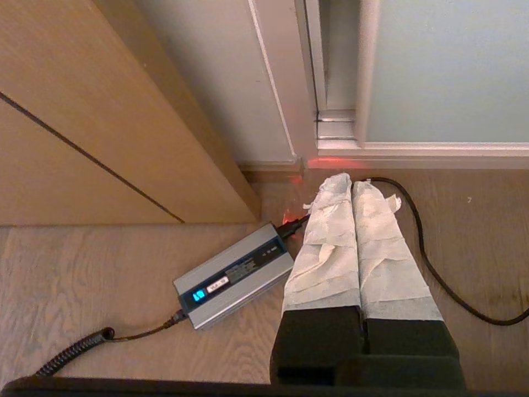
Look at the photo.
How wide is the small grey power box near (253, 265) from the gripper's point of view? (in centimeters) 10.6 centimeters
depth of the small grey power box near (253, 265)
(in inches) 26.7 inches
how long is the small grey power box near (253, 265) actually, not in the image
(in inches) 8.7 inches
